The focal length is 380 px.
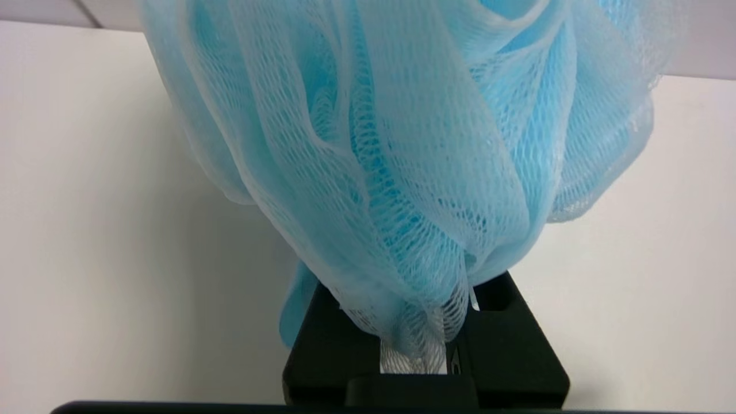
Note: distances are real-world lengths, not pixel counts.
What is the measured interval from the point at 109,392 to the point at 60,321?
0.034 metres

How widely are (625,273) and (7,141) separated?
11.43 inches

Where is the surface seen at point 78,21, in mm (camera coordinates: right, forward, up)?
(-135, 172, 88)

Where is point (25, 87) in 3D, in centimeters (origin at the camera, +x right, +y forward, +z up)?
(-15.6, 16.7, 5.6)

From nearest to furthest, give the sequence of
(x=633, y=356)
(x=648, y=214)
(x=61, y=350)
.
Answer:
(x=61, y=350) → (x=633, y=356) → (x=648, y=214)

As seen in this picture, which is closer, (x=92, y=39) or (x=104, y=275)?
(x=104, y=275)

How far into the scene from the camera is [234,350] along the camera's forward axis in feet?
0.493

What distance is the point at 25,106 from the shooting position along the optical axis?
0.542 feet

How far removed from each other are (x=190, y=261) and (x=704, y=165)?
0.271 m

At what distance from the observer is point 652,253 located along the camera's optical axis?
0.189 meters

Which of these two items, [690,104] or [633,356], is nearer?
[633,356]

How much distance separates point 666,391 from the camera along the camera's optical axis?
0.172 meters

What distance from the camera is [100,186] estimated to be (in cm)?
16.1

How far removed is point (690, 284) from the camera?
0.618ft

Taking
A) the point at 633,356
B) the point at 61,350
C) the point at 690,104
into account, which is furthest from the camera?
the point at 690,104

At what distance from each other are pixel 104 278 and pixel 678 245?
272mm

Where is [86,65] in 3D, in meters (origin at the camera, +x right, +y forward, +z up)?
(-0.133, 0.174, 0.069)

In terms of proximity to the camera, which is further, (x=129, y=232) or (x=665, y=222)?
(x=665, y=222)

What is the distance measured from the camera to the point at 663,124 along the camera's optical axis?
0.210m

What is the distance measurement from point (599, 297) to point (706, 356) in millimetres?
60

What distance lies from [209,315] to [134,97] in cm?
10.7

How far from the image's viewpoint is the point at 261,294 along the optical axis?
0.157 m

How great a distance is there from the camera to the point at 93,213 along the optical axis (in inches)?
6.20
